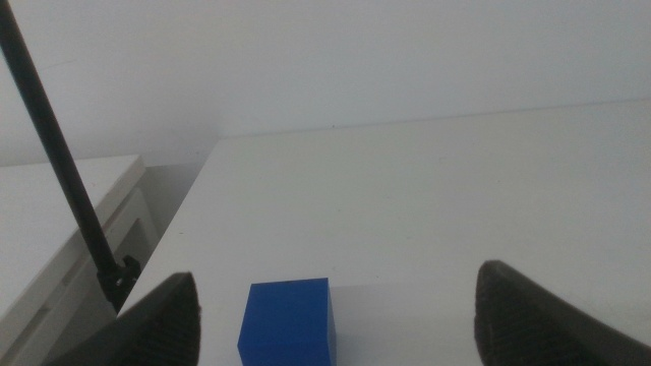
Query: L/R offset to the thin black rod at 12,42 from the tips?
A) 0.258 meters to the right
B) 0.258 meters to the left
Result: B) 0.258 meters to the left
Query: Estimate the straight-line distance from the gripper tips to the small deep-blue cube at 288,337.
A) 0.153 meters
B) 0.045 meters
C) 0.067 meters
D) 0.101 meters
Result: A) 0.153 meters
